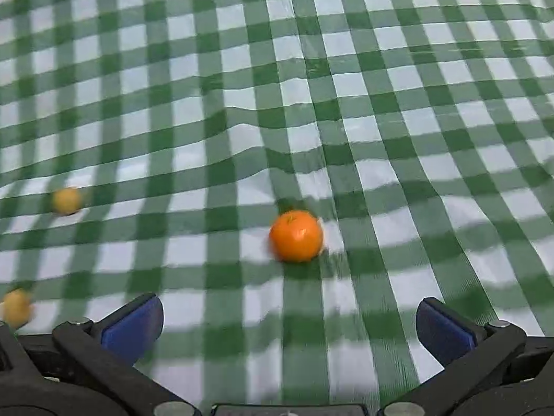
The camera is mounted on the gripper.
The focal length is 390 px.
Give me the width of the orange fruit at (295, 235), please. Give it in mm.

38 mm

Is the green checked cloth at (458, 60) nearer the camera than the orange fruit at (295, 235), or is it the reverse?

the orange fruit

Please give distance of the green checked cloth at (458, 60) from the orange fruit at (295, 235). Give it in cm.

28.8 cm

